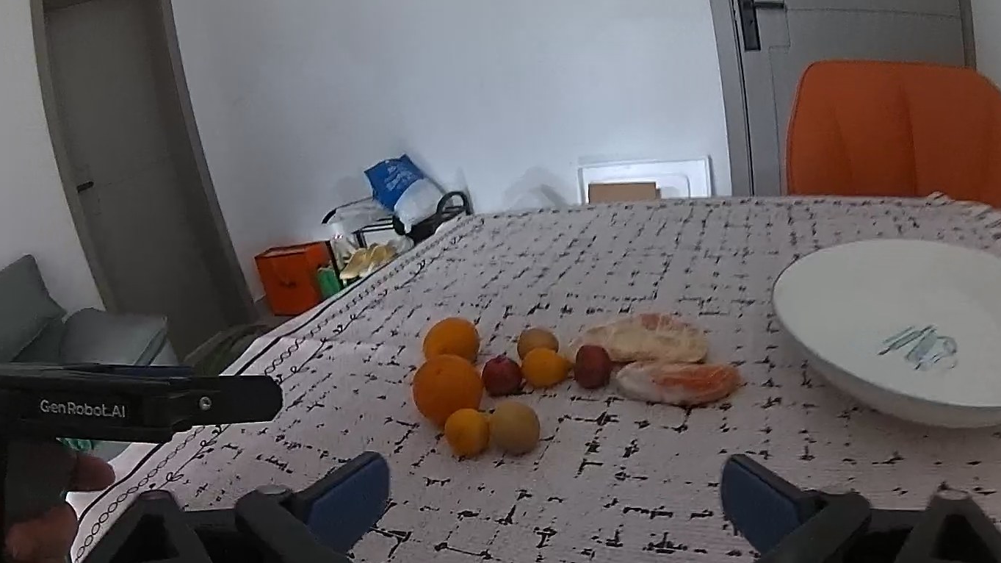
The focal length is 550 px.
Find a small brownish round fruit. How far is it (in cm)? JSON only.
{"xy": [593, 363], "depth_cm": 31.8}
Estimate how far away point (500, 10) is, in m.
1.710
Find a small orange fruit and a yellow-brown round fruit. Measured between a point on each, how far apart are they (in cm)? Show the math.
Small orange fruit: at (446, 386), depth: about 30.0 cm
Yellow-brown round fruit: at (515, 426), depth: about 27.6 cm
Difference across the image: about 4.4 cm
Depth difference = 30.0 - 27.6 = 2.4 cm
Total distance = sqrt(difference across the image^2 + depth difference^2) = sqrt(4.4^2 + 2.4^2) = 5.0 cm
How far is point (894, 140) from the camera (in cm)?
71.6
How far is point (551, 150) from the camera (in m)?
1.921
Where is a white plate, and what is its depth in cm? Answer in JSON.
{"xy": [935, 334], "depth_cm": 28.7}
